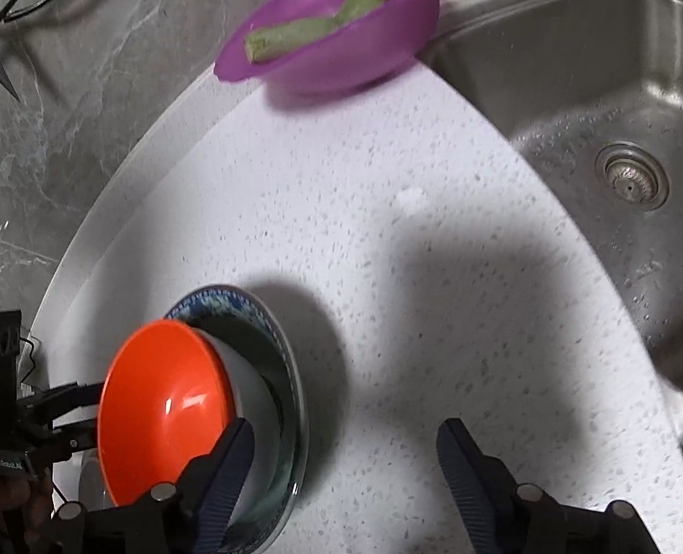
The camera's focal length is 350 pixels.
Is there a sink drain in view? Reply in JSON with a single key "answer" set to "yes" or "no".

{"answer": "yes"}

So how far away from us is the purple bowl at [335, 38] in this picture? Reply in plain English.

The purple bowl at [335, 38] sits about 16.1 cm away.

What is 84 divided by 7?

It is 12.

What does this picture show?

It shows a kitchen counter next to a sink, with several bowls on it and black gripper fingers reaching into view.

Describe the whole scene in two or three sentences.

A speckled white countertop holds a group of nested bowls, with an orange one on top, and a purple bowl with something green in it. A metal sink with a drain is set beside the counter, and a grey marbled surface is on the other side. Dark gripper fingers reach in from the bottom edge, and another black device is at the left.

How far does the orange bowl at [160, 406] lie from the point of view of this shot? Reply in plain English.

Close to 17.4 cm.

